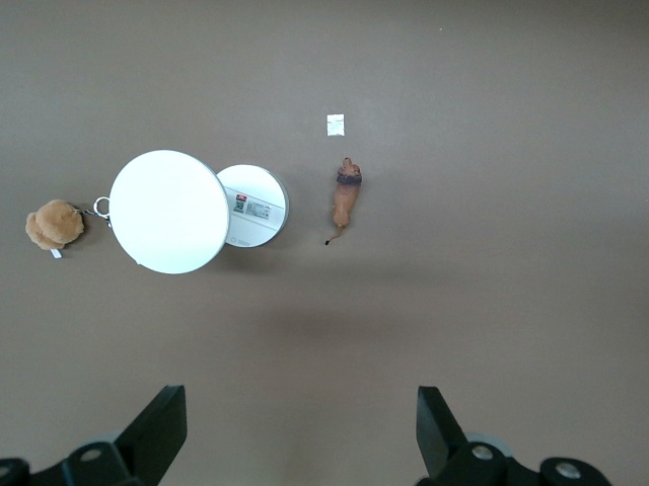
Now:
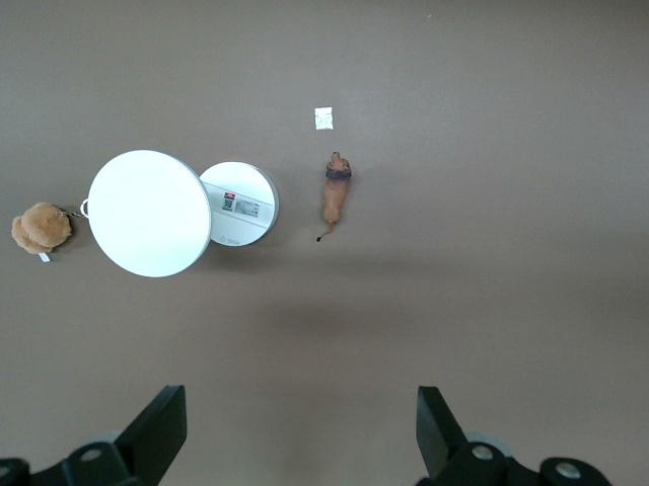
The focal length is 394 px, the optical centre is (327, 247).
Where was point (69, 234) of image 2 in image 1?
[81, 231]
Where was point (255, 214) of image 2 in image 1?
[265, 216]
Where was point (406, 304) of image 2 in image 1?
[410, 308]
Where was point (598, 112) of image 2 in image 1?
[602, 127]
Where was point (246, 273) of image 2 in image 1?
[255, 275]
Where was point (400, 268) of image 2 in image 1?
[405, 273]
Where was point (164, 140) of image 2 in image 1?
[179, 141]
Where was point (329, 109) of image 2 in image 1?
[340, 116]
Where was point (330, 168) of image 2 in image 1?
[341, 173]
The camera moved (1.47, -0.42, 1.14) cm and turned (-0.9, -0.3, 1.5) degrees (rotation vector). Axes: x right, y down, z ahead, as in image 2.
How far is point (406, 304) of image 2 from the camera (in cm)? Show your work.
Match in image 1: (410, 308)
Lens distortion: small
Corrected for the turn = (410, 308) rotated by (0.9, 0.3, -1.5) degrees = (413, 300)
Parallax in x = 413 − 406 = 7 px, too small to triangulate
Depth by eye ≈ 60.1 cm
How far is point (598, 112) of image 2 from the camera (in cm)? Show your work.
Match in image 1: (602, 127)
Lens distortion: small
Corrected for the turn = (602, 127) rotated by (0.9, 0.3, -1.5) degrees = (603, 112)
Parallax in x = 603 − 598 = 5 px, too small to triangulate
Depth by eye ≈ 53.8 cm
